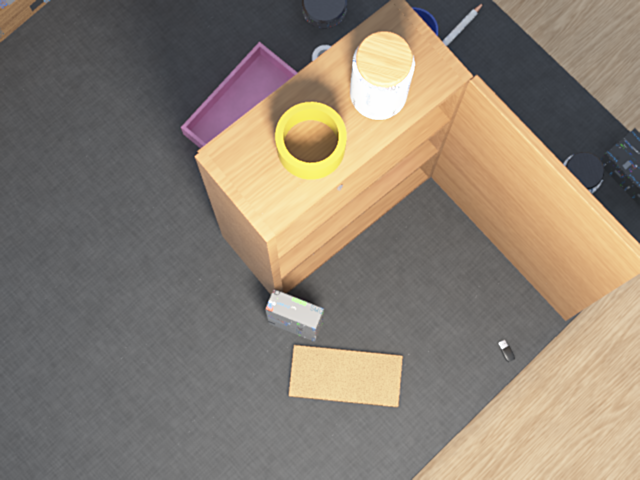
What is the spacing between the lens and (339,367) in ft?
6.73

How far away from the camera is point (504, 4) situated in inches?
114.11

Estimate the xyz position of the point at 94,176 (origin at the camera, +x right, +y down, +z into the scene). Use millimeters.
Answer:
(-415, -117, 2141)

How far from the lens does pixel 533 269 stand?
2028 mm

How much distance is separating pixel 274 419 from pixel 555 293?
1.771 feet

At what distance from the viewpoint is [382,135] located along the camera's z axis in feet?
5.30

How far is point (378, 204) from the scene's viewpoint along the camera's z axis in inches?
83.43

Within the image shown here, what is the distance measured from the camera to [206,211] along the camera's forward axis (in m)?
2.13

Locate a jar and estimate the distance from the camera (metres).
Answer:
(381,74), 1.486 metres

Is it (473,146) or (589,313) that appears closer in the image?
(473,146)

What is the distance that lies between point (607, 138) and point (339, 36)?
21.16 inches

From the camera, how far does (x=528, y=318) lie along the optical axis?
209.4 cm

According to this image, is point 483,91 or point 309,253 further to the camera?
point 309,253

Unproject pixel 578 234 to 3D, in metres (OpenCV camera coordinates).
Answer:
(0.381, -0.008, 1.714)

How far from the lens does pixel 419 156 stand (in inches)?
77.24

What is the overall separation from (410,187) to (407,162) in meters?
0.17

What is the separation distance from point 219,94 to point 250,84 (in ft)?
0.21

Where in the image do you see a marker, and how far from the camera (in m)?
[461, 25], 2.196 m

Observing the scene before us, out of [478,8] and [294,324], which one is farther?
[478,8]
